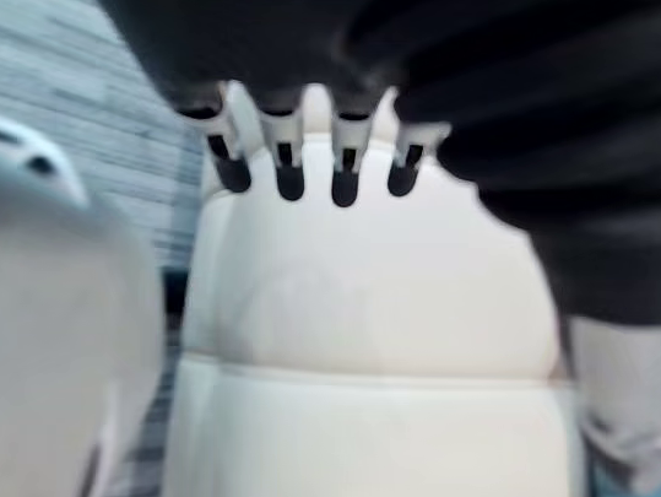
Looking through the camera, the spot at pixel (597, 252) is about 3.3 inches away.
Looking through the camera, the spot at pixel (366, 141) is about 4.6 inches away.
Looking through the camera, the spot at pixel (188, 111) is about 3.6 inches away.
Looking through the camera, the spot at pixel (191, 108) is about 3.6 inches away.
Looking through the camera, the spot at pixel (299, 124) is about 4.2 inches away.
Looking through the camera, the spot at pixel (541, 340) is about 13.5 inches away.
